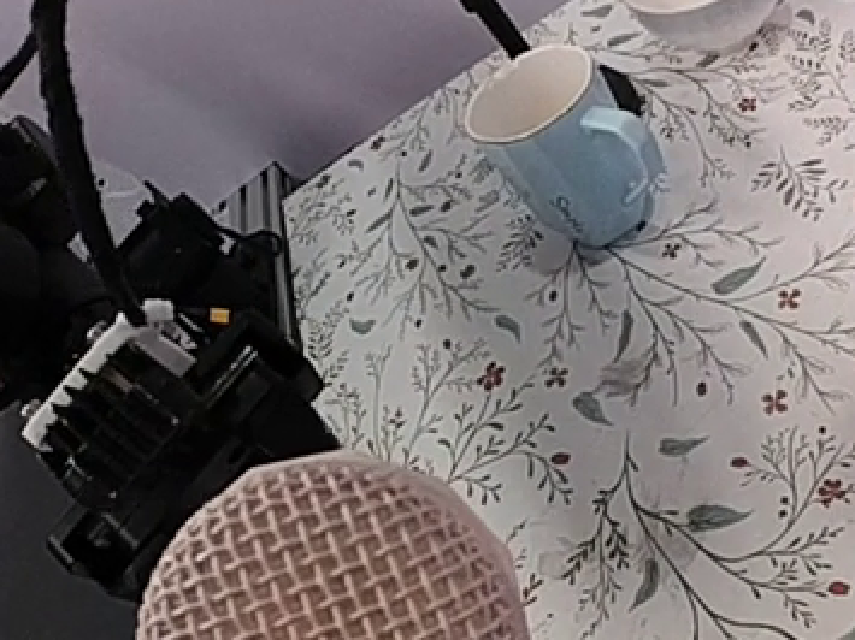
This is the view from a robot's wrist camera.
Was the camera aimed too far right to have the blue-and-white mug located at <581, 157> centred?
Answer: no
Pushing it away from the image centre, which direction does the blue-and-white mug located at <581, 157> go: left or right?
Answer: right
